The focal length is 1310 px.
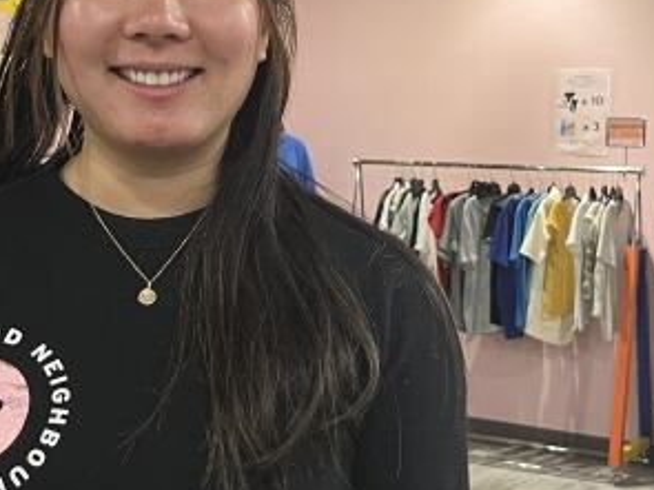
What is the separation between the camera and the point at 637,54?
5.90 metres

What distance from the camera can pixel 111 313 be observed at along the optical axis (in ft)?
3.51

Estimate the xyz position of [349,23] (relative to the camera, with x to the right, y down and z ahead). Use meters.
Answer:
(0.12, -1.16, 6.77)

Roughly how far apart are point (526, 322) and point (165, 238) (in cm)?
501

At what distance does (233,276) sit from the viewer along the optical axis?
1.09 meters

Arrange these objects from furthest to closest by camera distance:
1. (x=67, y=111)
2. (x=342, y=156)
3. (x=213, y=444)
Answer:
(x=342, y=156), (x=67, y=111), (x=213, y=444)

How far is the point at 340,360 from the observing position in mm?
1075

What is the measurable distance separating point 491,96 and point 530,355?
1267 millimetres

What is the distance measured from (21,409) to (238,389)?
170 mm

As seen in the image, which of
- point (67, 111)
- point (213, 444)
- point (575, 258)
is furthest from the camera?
point (575, 258)

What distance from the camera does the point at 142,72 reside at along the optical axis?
3.51 ft

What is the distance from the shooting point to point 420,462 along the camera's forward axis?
1.08 m

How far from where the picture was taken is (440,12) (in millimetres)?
6464

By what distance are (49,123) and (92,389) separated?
0.31 meters

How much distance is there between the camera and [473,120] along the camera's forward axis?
21.0 feet

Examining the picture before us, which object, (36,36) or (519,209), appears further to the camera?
(519,209)

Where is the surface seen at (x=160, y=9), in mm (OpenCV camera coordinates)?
(-135, -192, 1059)

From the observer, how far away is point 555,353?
245 inches

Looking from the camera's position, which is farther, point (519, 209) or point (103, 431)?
point (519, 209)

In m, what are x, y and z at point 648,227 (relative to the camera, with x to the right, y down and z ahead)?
(1.47, -0.08, 5.98)

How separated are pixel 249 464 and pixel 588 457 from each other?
207 inches

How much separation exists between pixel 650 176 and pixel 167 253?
16.7 feet

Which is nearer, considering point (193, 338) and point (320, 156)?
point (193, 338)
